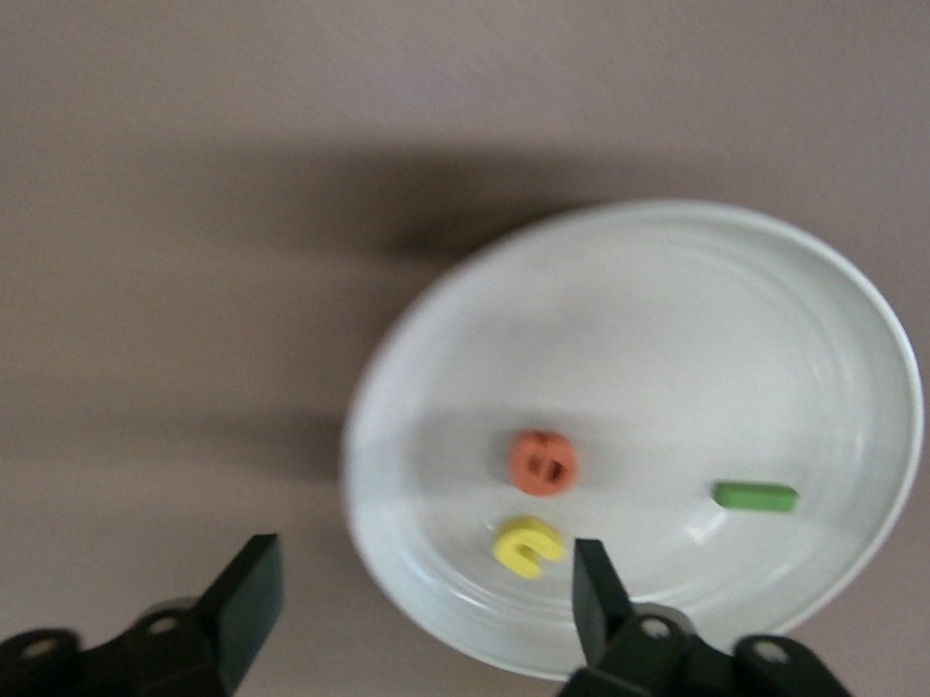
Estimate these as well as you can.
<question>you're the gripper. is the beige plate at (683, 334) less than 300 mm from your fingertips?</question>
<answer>yes</answer>
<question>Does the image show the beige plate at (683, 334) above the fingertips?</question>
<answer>yes</answer>
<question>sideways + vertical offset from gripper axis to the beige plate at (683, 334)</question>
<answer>right: 87 mm / up: 61 mm</answer>
